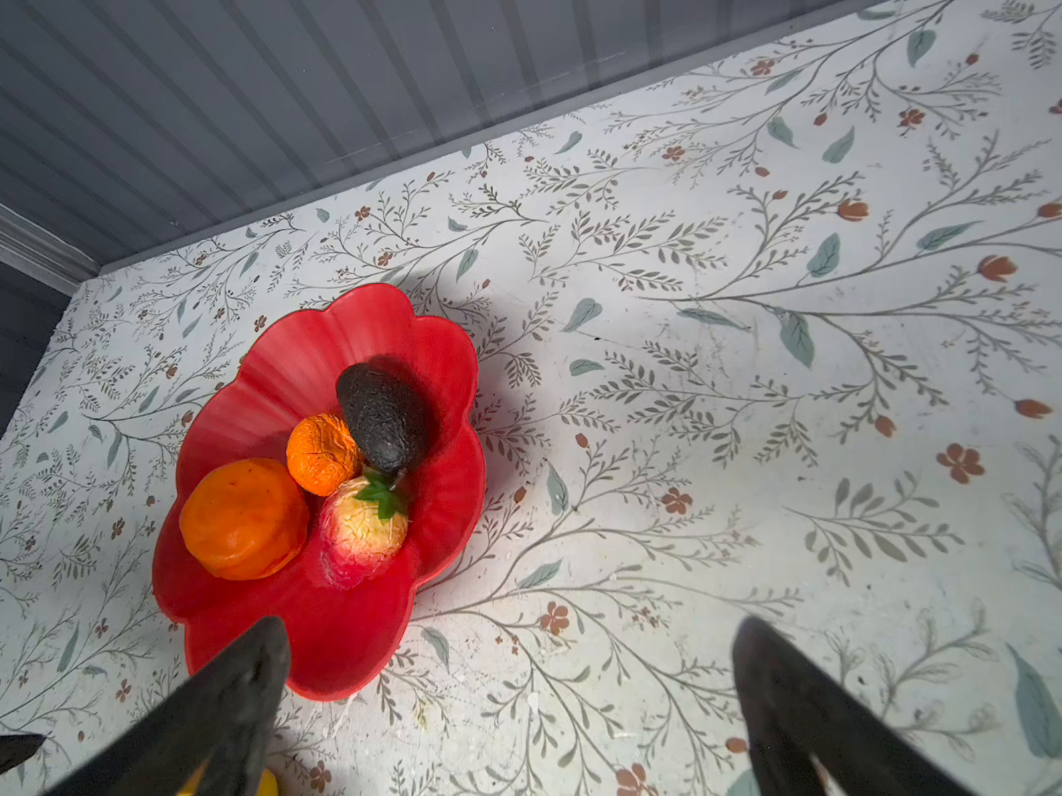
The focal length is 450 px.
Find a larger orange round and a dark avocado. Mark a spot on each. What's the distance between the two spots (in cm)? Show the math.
Larger orange round: at (242, 517), depth ≈ 27.8 cm
Dark avocado: at (383, 425), depth ≈ 28.1 cm
Offset across the image ≈ 10.2 cm
Depth offset = 28.1 − 27.8 = 0.3 cm
Straight-line distance = √(offset across the image² + depth offset²) = √(10.2² + 0.3²) = 10.2 cm
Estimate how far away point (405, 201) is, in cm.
43.8
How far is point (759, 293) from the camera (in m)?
0.275
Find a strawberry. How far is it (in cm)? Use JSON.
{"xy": [363, 535], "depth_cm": 26.1}
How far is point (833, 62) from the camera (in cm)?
32.1
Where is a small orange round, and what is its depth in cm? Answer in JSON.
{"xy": [321, 454], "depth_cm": 30.0}
